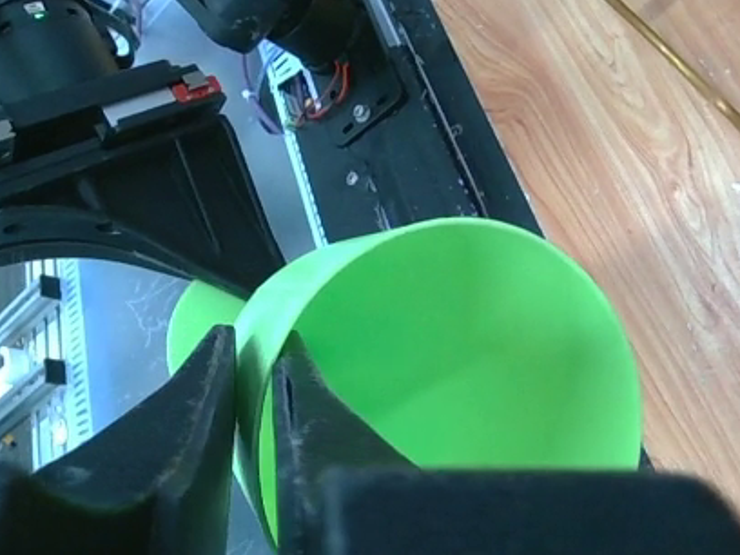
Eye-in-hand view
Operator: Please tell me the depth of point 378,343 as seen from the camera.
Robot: 7.0 inches
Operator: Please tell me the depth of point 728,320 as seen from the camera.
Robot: 14.4 inches
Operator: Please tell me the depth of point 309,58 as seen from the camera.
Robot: 21.8 inches
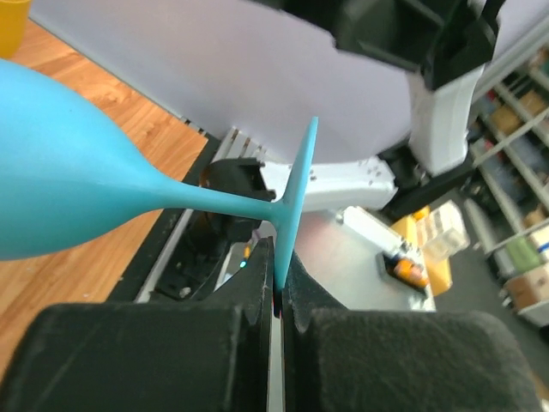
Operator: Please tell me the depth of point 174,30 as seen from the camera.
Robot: 23.4 inches
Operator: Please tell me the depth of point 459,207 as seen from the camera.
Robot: 163.3 inches
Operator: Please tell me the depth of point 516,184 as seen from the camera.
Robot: 160.1 inches
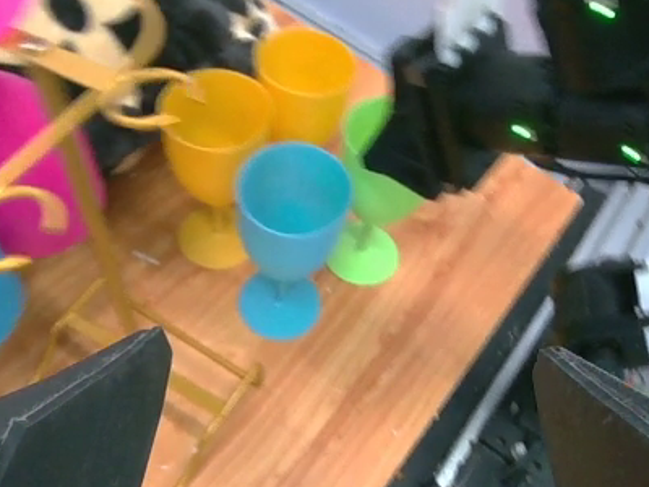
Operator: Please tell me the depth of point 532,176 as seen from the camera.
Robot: 28.4 inches
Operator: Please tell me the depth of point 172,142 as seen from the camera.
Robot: 18.4 inches
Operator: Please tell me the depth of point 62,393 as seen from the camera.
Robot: 4.1 inches
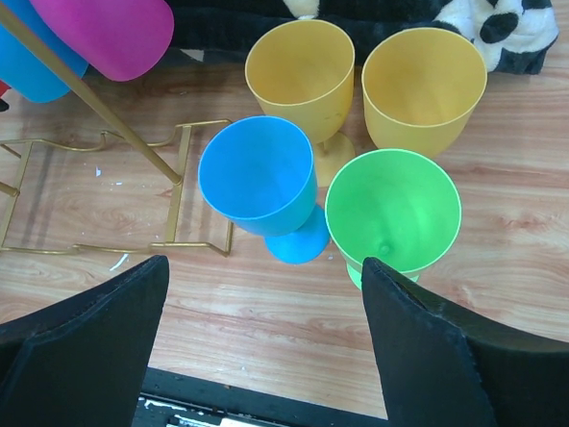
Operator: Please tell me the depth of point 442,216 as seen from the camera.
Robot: 10.0 inches
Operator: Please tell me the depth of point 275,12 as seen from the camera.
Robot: 14.1 inches
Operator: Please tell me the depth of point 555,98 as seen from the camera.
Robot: 15.9 inches
